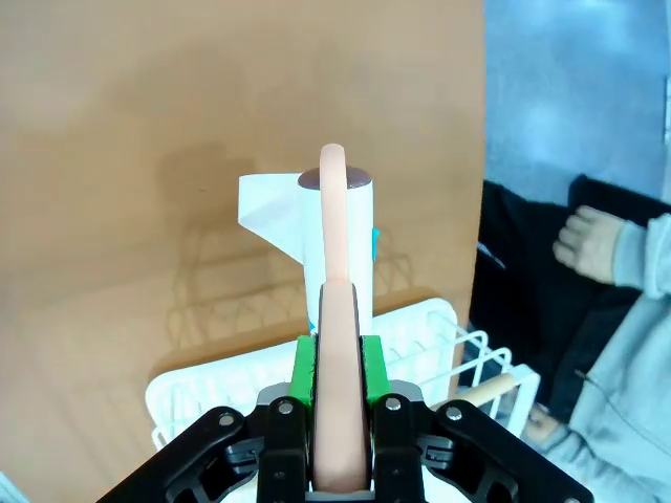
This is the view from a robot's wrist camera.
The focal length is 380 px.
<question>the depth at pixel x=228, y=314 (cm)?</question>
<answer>The depth is 30.1 cm.</answer>
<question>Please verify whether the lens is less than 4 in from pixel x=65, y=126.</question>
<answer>no</answer>
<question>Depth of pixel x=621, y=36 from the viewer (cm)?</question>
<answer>About 131.4 cm.</answer>
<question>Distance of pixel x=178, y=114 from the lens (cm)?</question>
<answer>It's roughly 23.1 cm from the lens.</answer>
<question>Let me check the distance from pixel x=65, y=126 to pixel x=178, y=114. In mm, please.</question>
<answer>They're about 83 mm apart.</answer>
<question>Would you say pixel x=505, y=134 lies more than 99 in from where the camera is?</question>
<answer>no</answer>
